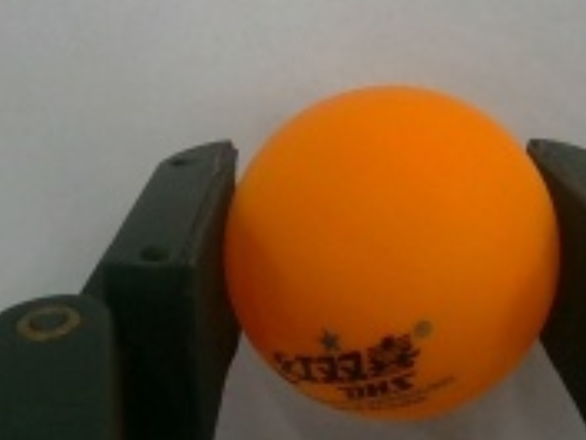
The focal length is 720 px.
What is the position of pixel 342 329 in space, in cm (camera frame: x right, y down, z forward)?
(0.5, 1.2, 7.8)

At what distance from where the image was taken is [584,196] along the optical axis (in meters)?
0.080

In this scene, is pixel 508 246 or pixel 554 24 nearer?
pixel 508 246

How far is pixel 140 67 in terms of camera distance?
4.57 inches

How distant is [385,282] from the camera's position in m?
0.076

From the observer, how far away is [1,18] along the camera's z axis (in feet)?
0.389

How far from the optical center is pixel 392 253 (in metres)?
0.077

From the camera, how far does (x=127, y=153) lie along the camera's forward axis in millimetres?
115

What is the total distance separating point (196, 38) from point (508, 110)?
51 millimetres

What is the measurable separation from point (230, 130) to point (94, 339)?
52 millimetres

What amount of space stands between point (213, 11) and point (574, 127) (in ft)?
0.196

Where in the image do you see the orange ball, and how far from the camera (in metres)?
[392,253], 0.077 metres

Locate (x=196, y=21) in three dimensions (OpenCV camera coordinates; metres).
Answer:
(-0.015, -0.032, 0.116)

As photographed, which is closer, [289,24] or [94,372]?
[94,372]

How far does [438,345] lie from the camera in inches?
3.04

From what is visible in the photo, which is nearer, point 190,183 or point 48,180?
point 190,183

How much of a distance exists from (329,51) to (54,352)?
6.6 centimetres

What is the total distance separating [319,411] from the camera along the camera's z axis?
11.1cm
